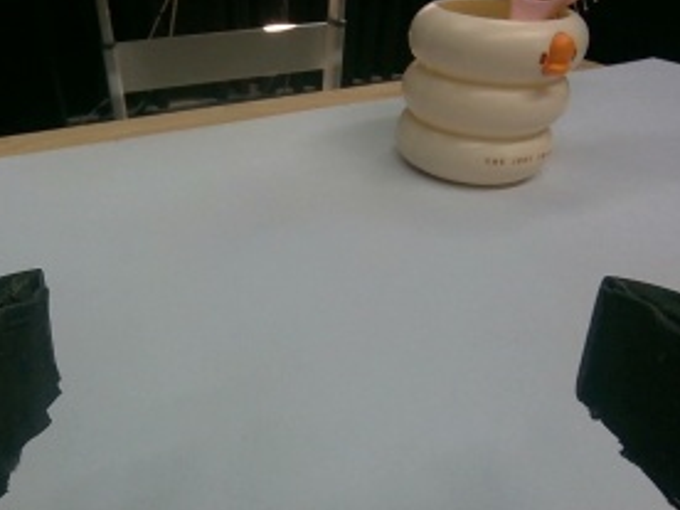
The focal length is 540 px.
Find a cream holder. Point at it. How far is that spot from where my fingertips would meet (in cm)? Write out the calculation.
Where the fingertips would meet: pixel (311, 309), depth ≈ 11.4 cm
Cream holder: pixel (486, 82), depth ≈ 30.6 cm
Forward = object depth - fingertip depth = 30.6 - 11.4 = 19.2 cm
Right of the fingertips ≈ 11.7 cm
Down from the fingertips ≈ -11.8 cm
Total distance = sqrt(forward^2 + right^2 + down^2) = sqrt(19.2^2 + 11.7^2 + (-11.8)^2) = 25.4 cm
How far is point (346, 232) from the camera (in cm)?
30.1
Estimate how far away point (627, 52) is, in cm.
98.1
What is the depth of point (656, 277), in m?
0.267
